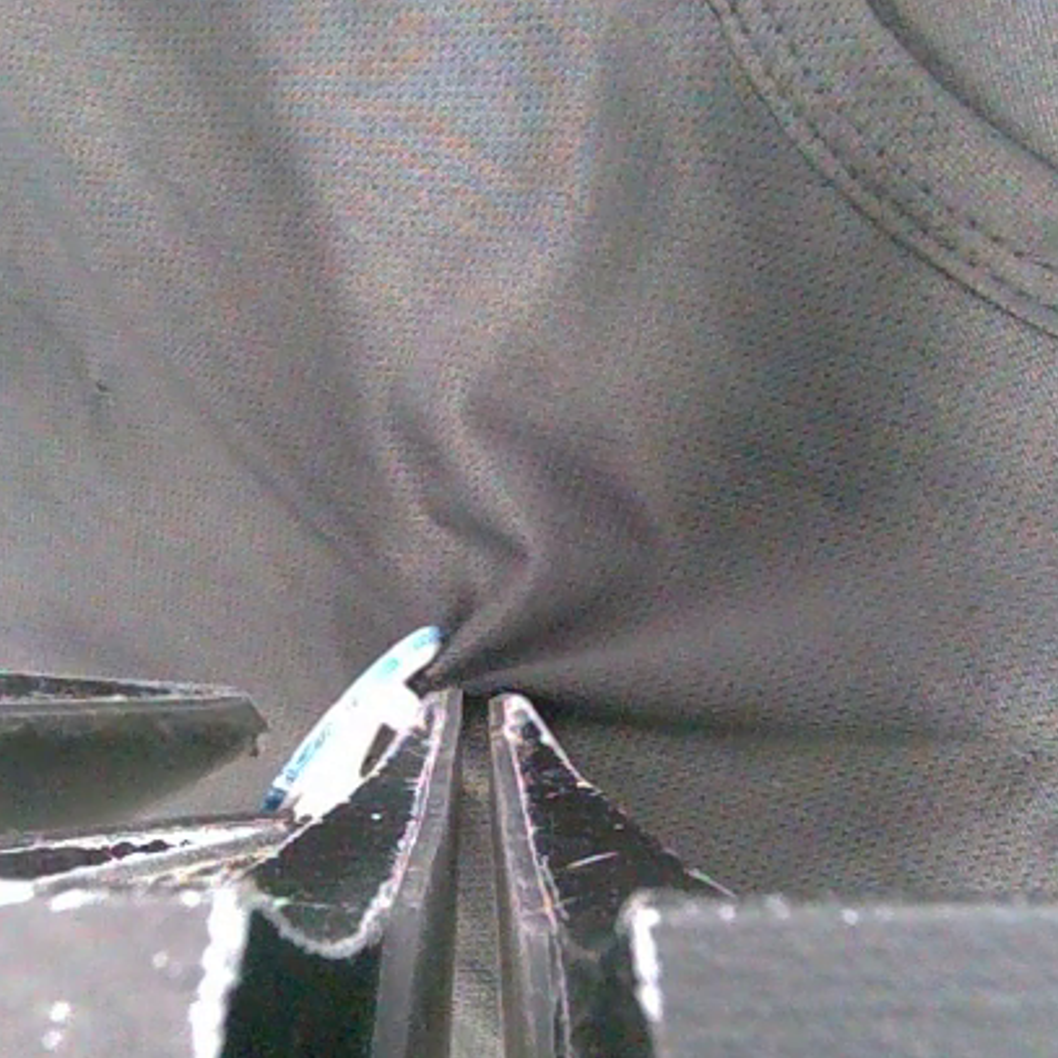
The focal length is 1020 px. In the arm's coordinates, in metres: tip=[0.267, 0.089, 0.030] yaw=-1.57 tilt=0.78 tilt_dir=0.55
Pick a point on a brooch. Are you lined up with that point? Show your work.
Brooch: at (344, 734)
Spot straight below the gripper: (494, 703)
Gap right in the picture ≈ -0.019 m
Gap up in the picture ≈ -0.004 m
Picture right, in the arm's axes = (cos(yaw), sin(yaw)) = (cos(-1.57), sin(-1.57)) = (0.001, -1.000)
Picture up, in the arm's axes = (-sin(yaw), cos(yaw)) = (1.000, 0.001)
Move = gap right * picture right + gap up * picture up = -0.019 * (0.001, -1.000) + (-0.004) * (1.000, 0.001) = (-0.004, 0.019) m
Target = tip + move = (0.267, 0.089) + (-0.004, 0.019) = (0.263, 0.108) m
Distance to move = sqrt((-0.004)^2 + 0.019^2) = 0.019 m
Lined up (within 0.02 m)? 0.019 < 0.02, so yes
